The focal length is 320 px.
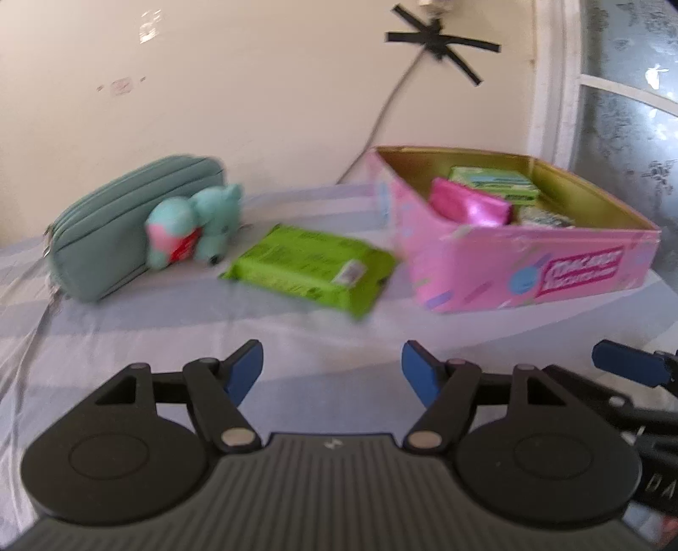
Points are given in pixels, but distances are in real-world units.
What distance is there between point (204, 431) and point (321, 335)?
0.541 feet

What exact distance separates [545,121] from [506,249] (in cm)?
47.2

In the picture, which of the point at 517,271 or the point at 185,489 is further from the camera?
the point at 517,271

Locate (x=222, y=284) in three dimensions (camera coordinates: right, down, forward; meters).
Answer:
(-0.099, 0.006, 0.270)

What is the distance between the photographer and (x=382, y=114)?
0.441 metres

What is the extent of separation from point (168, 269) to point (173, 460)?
275 mm

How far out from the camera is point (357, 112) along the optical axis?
432mm

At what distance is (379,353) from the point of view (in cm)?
21.2

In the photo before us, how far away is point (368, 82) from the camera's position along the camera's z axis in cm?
40.6

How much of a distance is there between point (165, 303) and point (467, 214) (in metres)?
0.306

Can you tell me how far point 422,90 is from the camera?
42.7 centimetres

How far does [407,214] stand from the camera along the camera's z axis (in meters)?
0.249

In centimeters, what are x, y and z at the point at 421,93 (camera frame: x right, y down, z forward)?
(14.0, -29.3, 43.1)

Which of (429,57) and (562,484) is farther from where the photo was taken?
(429,57)

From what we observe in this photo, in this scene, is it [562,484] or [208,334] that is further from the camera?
[208,334]

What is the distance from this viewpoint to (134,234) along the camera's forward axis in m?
0.248

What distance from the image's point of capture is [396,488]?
47 millimetres

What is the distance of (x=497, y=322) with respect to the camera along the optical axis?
0.747 ft

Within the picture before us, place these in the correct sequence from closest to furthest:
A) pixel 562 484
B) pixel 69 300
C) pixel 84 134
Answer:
pixel 562 484 < pixel 69 300 < pixel 84 134

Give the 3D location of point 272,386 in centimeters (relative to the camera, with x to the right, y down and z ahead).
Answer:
(-3.9, 7.0, 19.1)

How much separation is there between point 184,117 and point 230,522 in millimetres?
473

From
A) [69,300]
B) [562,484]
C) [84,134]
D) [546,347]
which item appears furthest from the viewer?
[84,134]

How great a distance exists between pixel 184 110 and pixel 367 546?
1.593 ft
